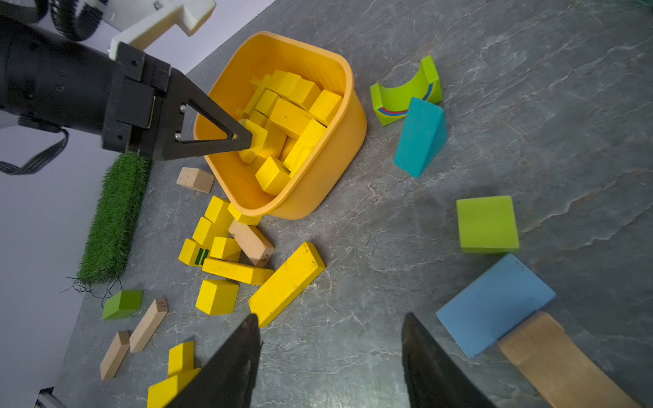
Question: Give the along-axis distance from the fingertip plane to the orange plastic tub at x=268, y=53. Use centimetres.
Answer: 28.6 cm.

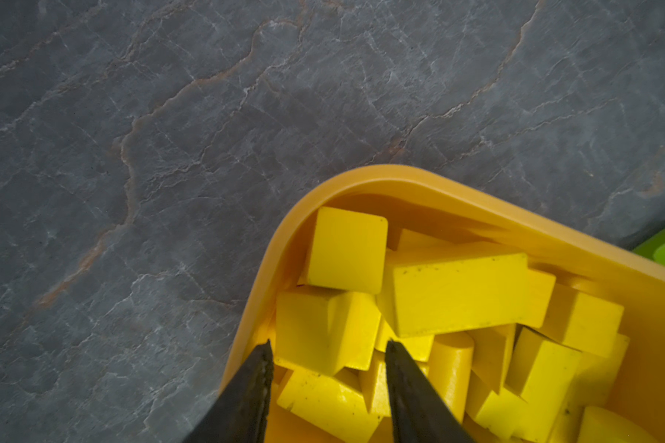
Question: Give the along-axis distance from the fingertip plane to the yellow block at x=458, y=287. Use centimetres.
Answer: 1.7 cm.

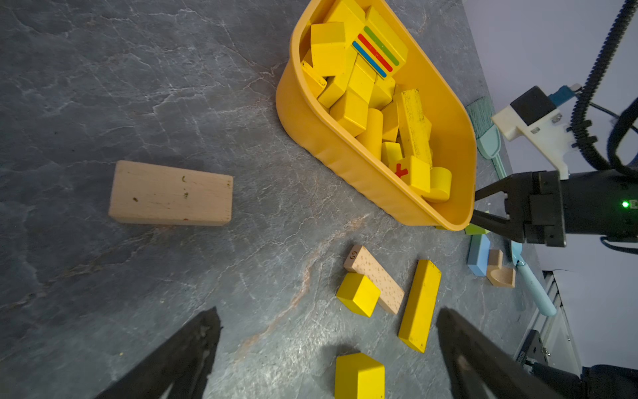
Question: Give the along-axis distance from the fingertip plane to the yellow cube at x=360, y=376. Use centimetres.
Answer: 3.5 cm.

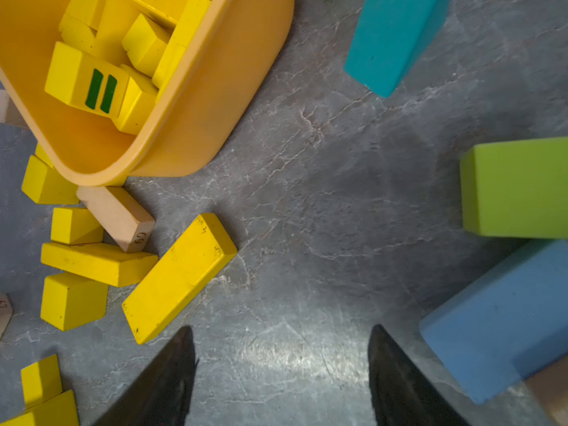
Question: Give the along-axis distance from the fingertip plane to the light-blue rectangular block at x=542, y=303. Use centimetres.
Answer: 0.7 cm.

